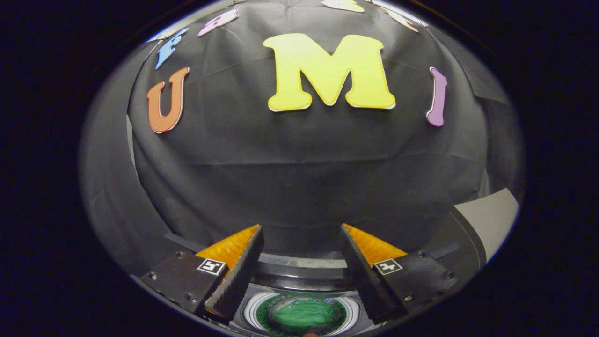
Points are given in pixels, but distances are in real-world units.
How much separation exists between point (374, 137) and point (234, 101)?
0.43 meters

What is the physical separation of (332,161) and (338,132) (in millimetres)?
101

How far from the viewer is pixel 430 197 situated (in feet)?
1.64

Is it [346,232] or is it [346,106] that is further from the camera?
[346,106]

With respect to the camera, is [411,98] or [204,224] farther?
[204,224]

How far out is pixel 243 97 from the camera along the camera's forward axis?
366 millimetres

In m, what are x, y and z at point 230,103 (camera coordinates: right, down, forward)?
(-0.223, -0.232, 0.375)

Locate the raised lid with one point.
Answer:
[486, 224]

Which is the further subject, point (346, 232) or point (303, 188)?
point (303, 188)

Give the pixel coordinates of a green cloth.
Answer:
[304,313]

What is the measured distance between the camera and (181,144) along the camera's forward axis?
440mm

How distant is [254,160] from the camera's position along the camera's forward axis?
45.4 centimetres

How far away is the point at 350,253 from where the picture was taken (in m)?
0.11

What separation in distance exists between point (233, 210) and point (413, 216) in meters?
0.82

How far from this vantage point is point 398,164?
44.0 cm

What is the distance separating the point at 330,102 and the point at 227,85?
0.32 metres

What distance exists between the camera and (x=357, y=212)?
0.54 metres

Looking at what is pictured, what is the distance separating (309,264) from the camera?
0.28 m

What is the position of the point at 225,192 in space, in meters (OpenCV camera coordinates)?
(-0.305, 0.098, 0.524)
